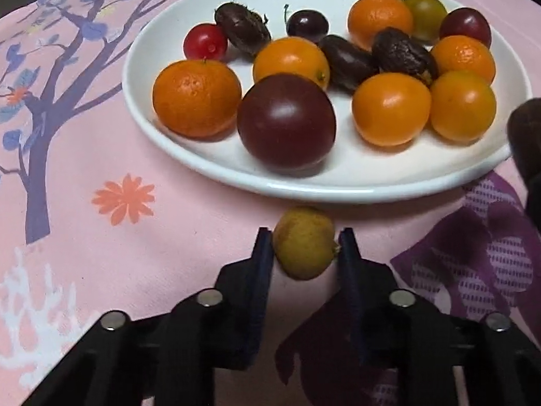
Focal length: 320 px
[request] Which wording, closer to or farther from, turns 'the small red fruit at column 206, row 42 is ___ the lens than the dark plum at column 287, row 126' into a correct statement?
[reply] farther from
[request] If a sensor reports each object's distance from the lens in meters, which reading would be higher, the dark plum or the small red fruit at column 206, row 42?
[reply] the small red fruit
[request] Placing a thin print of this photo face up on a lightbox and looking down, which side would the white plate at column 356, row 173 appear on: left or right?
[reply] right
